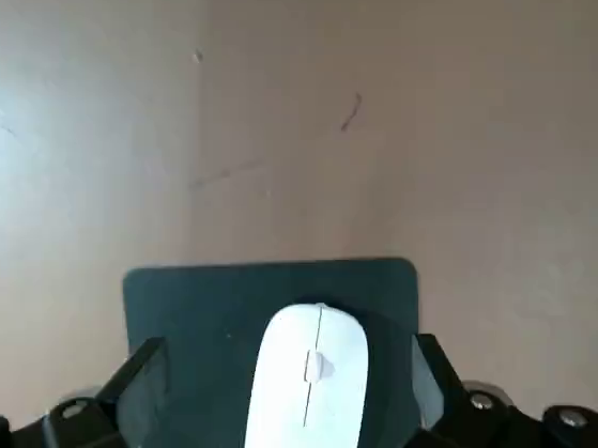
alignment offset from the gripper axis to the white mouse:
1 centimeter right; 4 centimeters down
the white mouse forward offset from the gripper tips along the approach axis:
5 centimeters
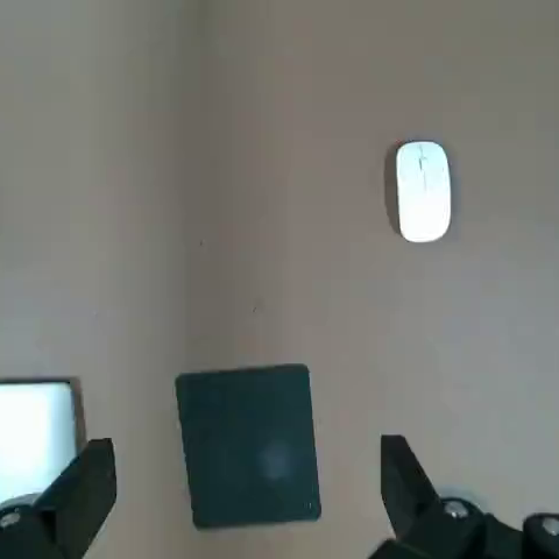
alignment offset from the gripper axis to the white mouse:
17 centimeters right; 13 centimeters up
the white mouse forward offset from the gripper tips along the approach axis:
36 centimeters
